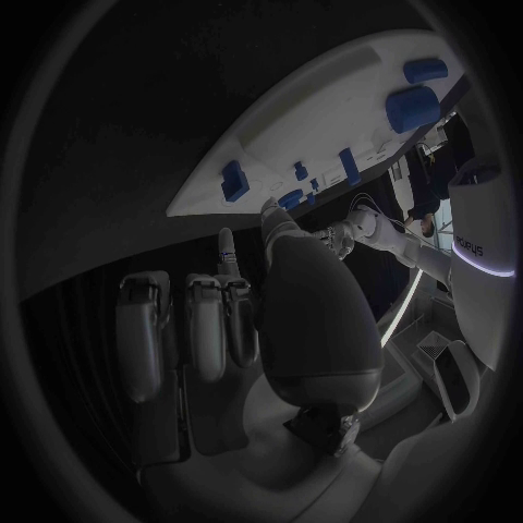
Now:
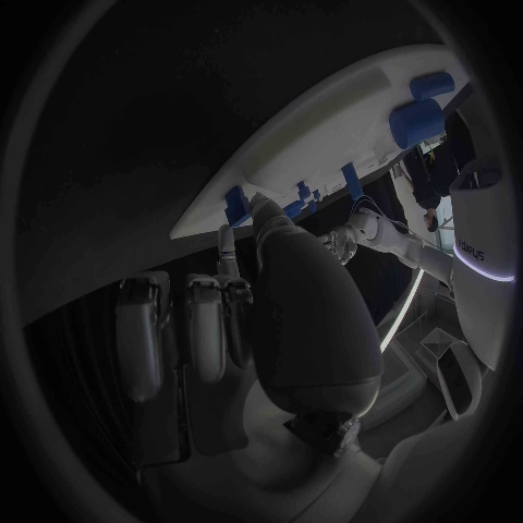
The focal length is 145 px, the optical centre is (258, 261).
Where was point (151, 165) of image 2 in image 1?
[152, 128]
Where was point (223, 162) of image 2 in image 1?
[221, 135]
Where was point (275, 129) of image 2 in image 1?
[271, 100]
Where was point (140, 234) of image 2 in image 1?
[136, 208]
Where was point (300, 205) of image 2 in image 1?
[298, 195]
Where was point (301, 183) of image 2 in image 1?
[298, 164]
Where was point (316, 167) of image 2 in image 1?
[313, 146]
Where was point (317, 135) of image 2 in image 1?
[312, 107]
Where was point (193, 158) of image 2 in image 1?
[192, 126]
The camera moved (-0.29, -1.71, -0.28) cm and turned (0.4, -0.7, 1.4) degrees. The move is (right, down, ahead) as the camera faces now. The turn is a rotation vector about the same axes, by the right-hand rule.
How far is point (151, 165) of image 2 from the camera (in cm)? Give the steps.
Match in image 1: (152, 128)
Lens distortion: too large to triangulate
Depth by eye ≈ 6.2 cm
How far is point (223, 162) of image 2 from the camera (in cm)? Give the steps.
Match in image 1: (221, 135)
Lens distortion: too large to triangulate
Depth by eye ≈ 9.7 cm
